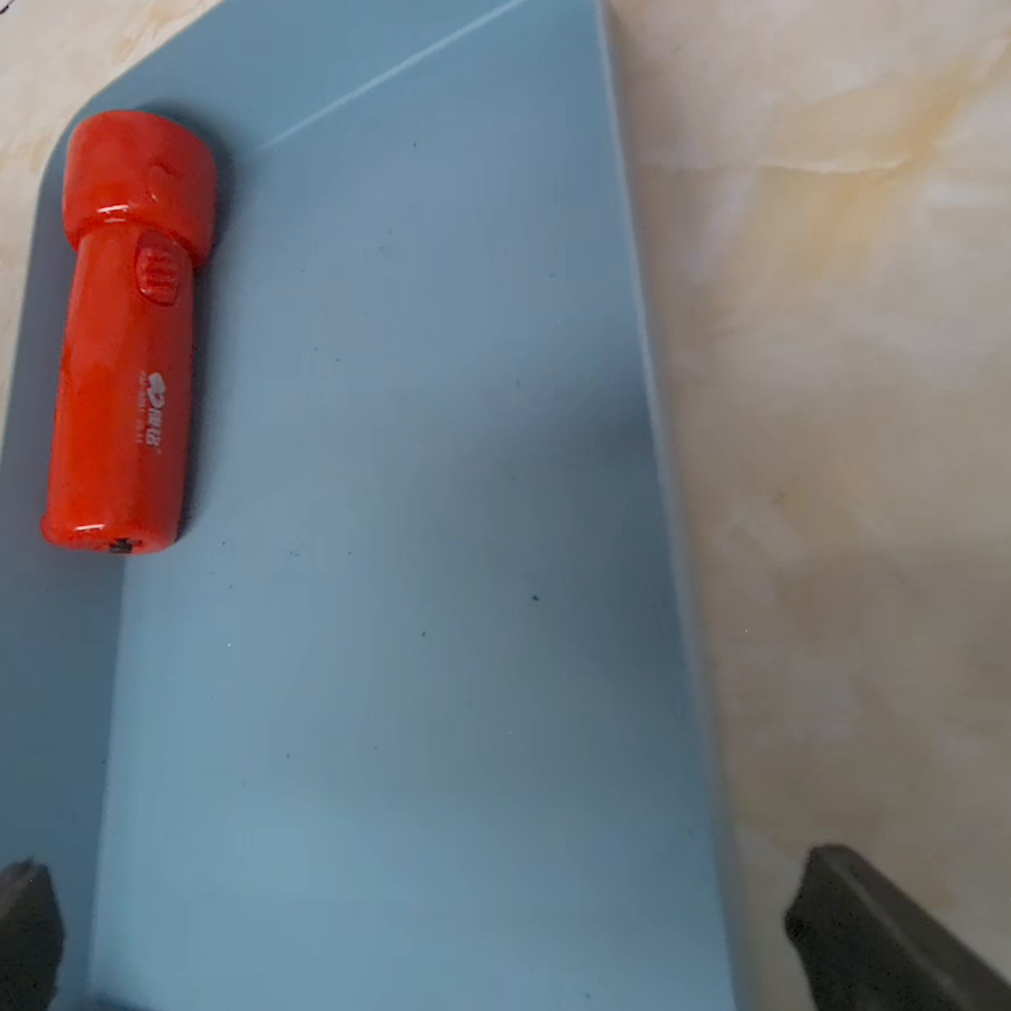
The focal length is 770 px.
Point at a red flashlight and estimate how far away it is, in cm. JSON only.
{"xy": [140, 186], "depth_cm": 22.0}
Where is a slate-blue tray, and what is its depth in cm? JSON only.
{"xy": [337, 739], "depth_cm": 18.2}
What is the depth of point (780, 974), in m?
0.13
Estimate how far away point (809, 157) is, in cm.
15.6
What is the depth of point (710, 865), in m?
0.13
